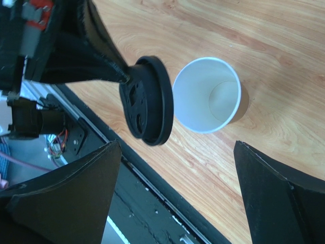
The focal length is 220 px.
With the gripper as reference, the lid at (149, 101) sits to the left.
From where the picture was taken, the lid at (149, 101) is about 0.18 metres away.
